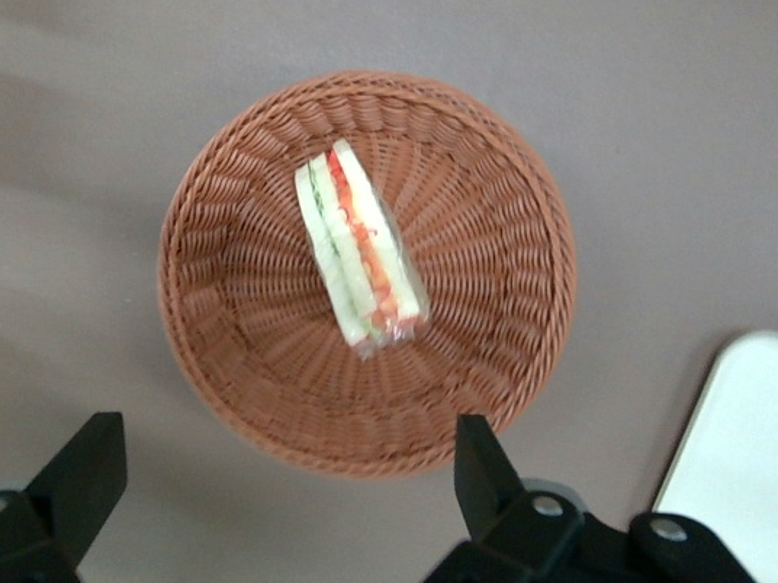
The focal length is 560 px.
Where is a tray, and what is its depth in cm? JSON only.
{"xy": [754, 453], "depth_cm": 46.1}
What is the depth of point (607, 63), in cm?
42.0
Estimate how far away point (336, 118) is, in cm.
40.2
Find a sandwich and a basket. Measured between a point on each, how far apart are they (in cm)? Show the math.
Sandwich: pixel (359, 247), depth ≈ 34.6 cm
Basket: pixel (215, 351), depth ≈ 42.9 cm
Offset in the image plane ≈ 13.3 cm
Depth offset = 42.9 - 34.6 = 8.3 cm
Distance = √(offset in the image plane² + depth offset²) = √(13.3² + 8.3²) = 15.7 cm
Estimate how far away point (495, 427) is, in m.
0.406
